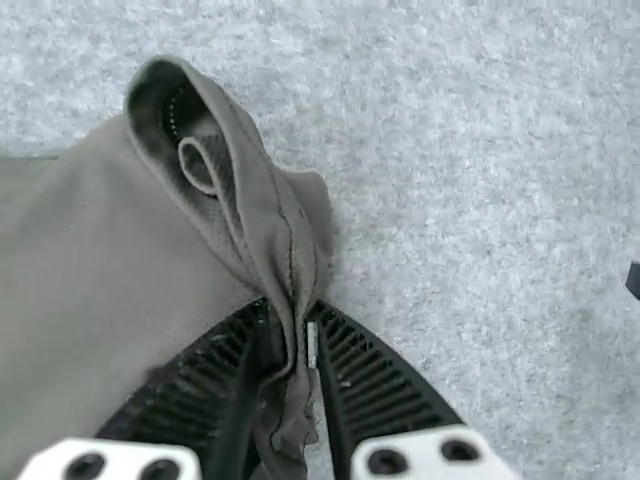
which is nearer, the shirt at (111, 271) or the spot at (482, 95) the shirt at (111, 271)
Depth of the spot at (637, 405) from the viewer (cm)? Round it. Spell it out. twenty-seven centimetres
I'm wondering how far the spot at (482, 95) is from the shirt at (111, 271). (in cm) Round it. Spell it out. twenty-one centimetres
If I'm looking through this camera, how far away is the spot at (93, 227) (cm)? Round it. Spell it out. seventeen centimetres
Determine the distance from the spot at (532, 327) to the spot at (575, 448). (in cm) Round it. Spell it out. seven centimetres
How far back from the lens is the spot at (575, 448) (cm)? Round it. Spell it out. twenty-five centimetres
Is the spot at (532, 327) further back in the scene than the spot at (29, 196)? Yes or no? yes
